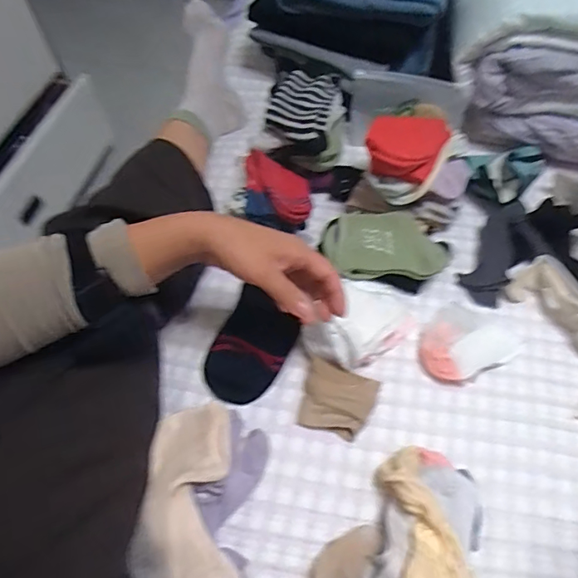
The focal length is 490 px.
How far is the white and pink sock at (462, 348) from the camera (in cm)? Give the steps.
Edges: (417, 346), (520, 346)
Actual span ≈ 11.6 cm
Span in the image = 520 − 417 = 103 px
Depth = focal length × actual span ÷ span in the image = 490 × 11.6 ÷ 103 = 55.2 cm
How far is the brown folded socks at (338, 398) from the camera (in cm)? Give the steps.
Edges: (303, 382), (375, 405)
Actual span ≈ 7.9 cm
Span in the image = √((375 − 303)² + (405 − 382)²) = 76 px
Depth = focal length × actual span ÷ span in the image = 490 × 7.9 ÷ 76 = 50.9 cm
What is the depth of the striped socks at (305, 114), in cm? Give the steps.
Edges: (301, 70), (301, 168)
Actual span ≈ 13.5 cm
Span in the image = 168 − 70 = 98 px
Depth = focal length × actual span ÷ span in the image = 490 × 13.5 ÷ 98 = 67.5 cm
